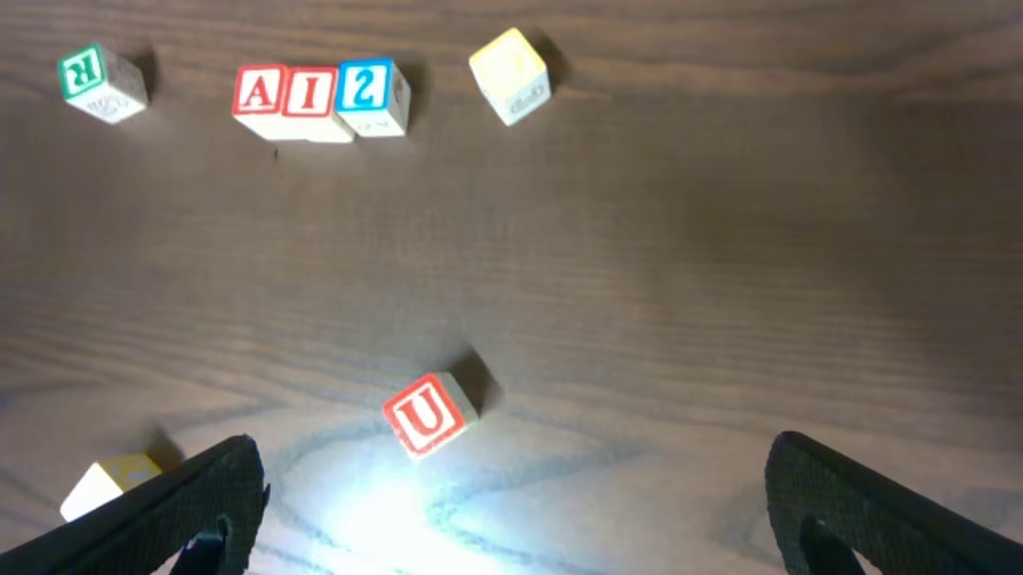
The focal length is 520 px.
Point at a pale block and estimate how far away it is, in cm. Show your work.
Pixel: (374, 93)
Edges: (374, 59), (374, 136)
Size in the image = 136 - 59 = 77 px
Physical size ≈ 4.1 cm
Distance = focal length * physical size / size in the image = 520 * 4.1 / 77 = 27.7 cm
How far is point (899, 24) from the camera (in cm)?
26.0
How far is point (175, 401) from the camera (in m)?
0.295
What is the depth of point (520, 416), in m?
0.262
